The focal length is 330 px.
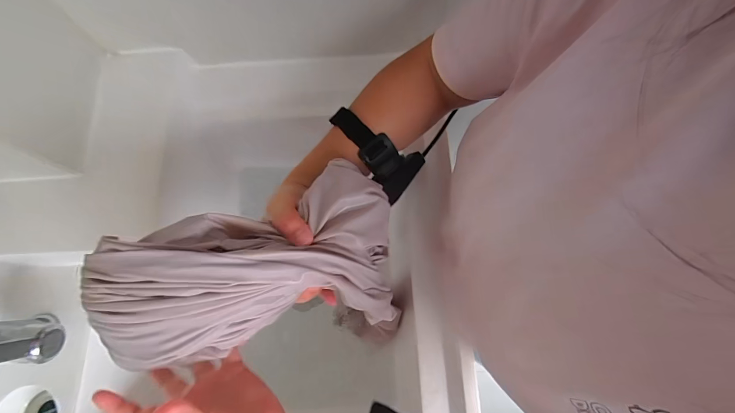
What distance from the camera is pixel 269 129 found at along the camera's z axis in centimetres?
49.7

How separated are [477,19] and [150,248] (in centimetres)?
30.2

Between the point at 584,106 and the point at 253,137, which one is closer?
the point at 584,106

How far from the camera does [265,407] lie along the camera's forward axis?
0.957 ft

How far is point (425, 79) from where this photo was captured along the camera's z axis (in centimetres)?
32.8

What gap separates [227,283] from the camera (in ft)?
0.758

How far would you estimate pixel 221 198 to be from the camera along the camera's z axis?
1.916ft

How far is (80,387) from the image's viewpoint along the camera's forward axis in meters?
0.404

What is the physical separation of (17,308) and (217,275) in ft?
1.214

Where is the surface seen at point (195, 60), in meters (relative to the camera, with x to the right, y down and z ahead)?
(-0.242, -0.206, 0.469)

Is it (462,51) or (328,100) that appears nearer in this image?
(462,51)

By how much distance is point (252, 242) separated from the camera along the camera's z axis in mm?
263

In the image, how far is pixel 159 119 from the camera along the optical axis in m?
0.502

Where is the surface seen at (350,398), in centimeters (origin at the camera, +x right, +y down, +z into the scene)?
(-2.5, 27.4, 47.6)

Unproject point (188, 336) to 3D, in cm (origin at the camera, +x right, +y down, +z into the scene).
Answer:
(-12.4, 9.0, 23.1)

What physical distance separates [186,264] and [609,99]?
0.273 metres

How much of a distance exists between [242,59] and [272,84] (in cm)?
5.6

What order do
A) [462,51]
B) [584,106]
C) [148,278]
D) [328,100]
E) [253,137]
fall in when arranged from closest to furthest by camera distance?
[584,106], [148,278], [462,51], [328,100], [253,137]

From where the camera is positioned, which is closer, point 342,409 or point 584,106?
point 584,106

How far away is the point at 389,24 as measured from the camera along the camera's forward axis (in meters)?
0.428

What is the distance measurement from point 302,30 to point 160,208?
358 mm

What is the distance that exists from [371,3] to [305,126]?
182 mm

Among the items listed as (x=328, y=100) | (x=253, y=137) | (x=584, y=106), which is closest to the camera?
(x=584, y=106)
